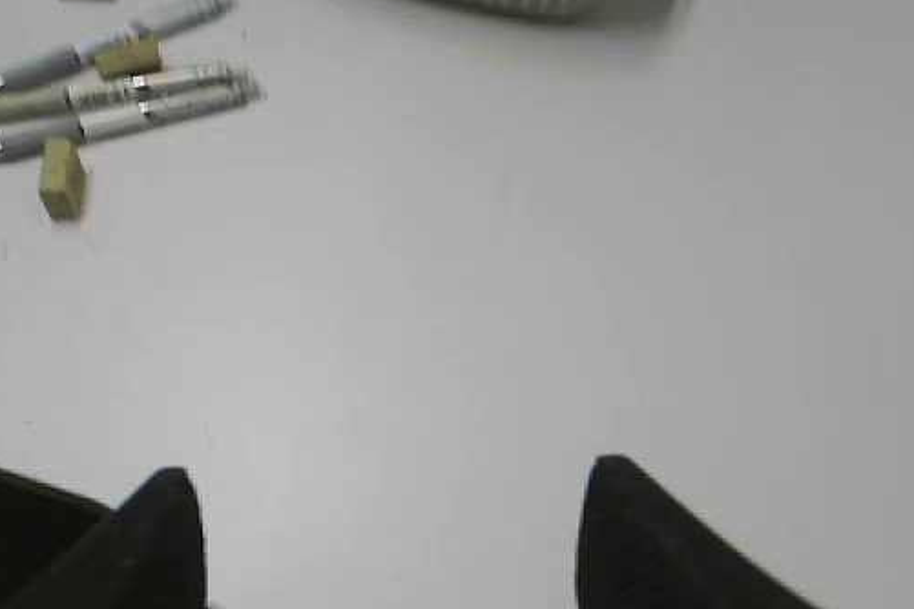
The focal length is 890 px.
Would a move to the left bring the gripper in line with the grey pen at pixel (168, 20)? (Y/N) Y.
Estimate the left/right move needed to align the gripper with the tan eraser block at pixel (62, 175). Left 147 millimetres.
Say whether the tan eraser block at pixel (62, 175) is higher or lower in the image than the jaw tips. Higher.
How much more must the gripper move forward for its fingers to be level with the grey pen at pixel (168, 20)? About 421 millimetres.
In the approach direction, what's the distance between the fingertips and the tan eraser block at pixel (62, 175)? About 310 millimetres.
